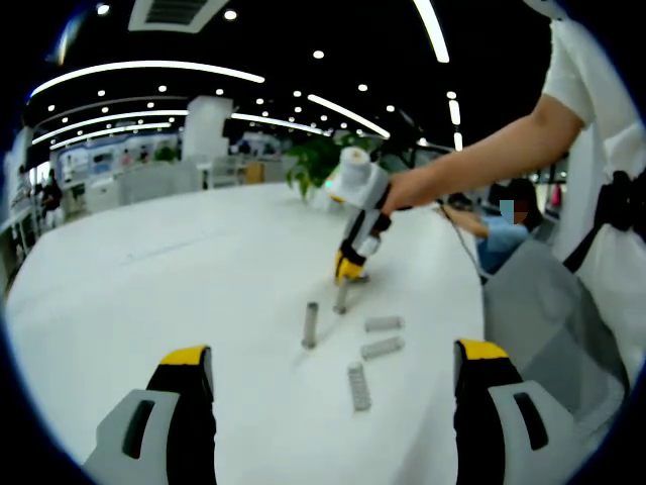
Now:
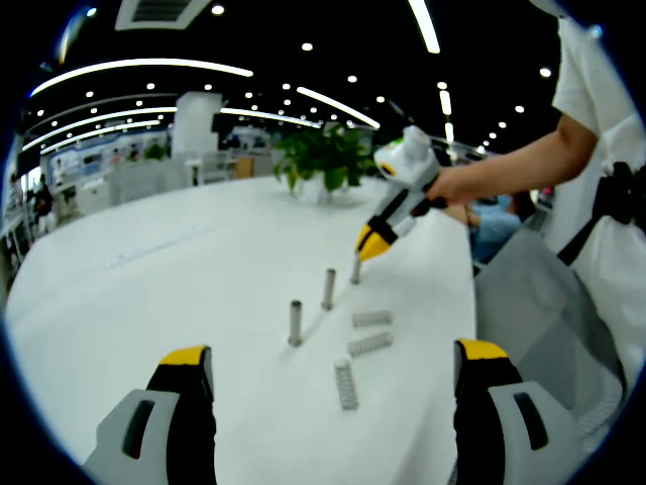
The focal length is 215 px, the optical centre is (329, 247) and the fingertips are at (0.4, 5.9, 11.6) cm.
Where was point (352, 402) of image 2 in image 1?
[365, 403]
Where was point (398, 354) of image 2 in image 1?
[408, 357]
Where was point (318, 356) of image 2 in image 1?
[331, 359]
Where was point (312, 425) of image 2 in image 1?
[324, 426]
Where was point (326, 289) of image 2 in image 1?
[339, 293]
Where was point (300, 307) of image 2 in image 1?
[316, 309]
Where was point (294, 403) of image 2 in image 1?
[307, 404]
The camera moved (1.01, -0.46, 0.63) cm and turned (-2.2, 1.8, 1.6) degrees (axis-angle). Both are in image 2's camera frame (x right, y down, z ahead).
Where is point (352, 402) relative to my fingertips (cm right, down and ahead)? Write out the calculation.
In image 1: (365, 403)
Lens distortion: too large to triangulate
Estimated depth ≈ 16.0 cm
Right of the camera ≈ 2.1 cm
Down from the camera ≈ 14.3 cm
From the fingertips = (right, down, depth) − fingertips = (2.1, 14.3, 16.0) − (0.4, 5.9, 11.6) = (1.7, 8.4, 4.4) cm
Between the fingers? no
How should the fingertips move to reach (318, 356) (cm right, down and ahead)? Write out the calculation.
In image 1: (331, 359)
Lens distortion: small
Corrected for the turn = (331, 359) rotated by (2.2, -1.8, -1.6) degrees = (327, 349)
Disparity in x = 327 − 318 = 9 px, too small to triangulate
Estimated depth ≈ 20.8 cm
Right of the camera ≈ -1.2 cm
Down from the camera ≈ 11.6 cm
From the fingertips = (right, down, depth) − fingertips = (-1.2, 11.6, 20.8) − (0.4, 5.9, 11.6) = (-1.6, 5.7, 9.2) cm
Between the fingers? no
